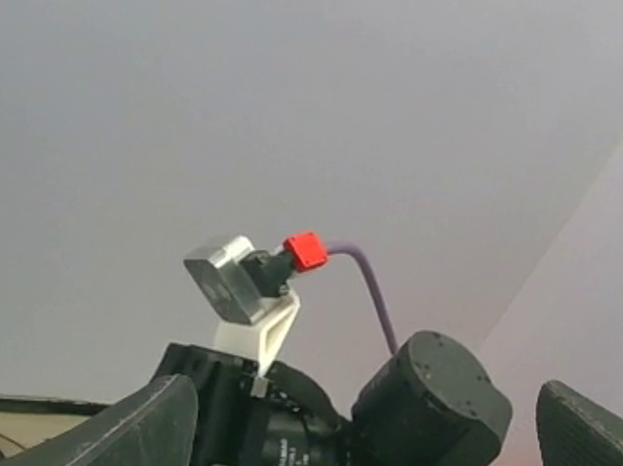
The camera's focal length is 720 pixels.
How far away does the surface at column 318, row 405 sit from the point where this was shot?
About 37.3 cm

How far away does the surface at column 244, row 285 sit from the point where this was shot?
About 35.5 cm

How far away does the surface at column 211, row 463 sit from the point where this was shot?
About 32.0 cm

